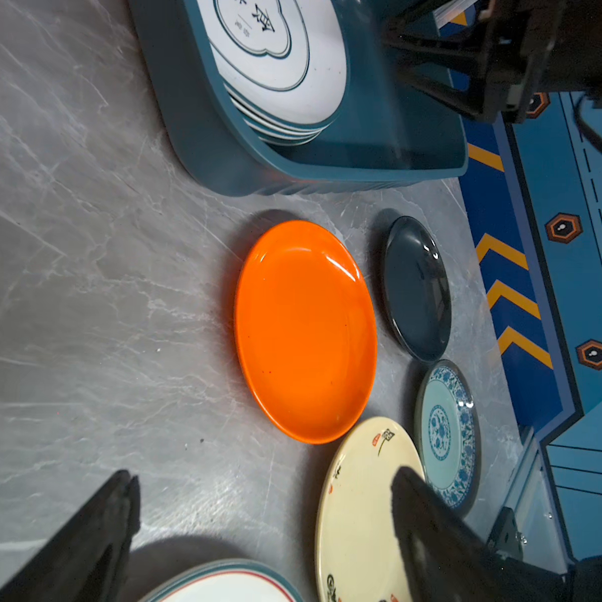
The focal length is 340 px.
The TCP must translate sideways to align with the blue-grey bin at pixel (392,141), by 6 inches to the right.
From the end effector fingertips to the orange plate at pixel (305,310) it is 7 inches.
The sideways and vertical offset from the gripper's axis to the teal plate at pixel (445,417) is 8 inches to the right and 8 inches down.
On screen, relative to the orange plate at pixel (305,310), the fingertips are lower.
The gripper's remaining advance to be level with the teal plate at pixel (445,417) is 9 inches.
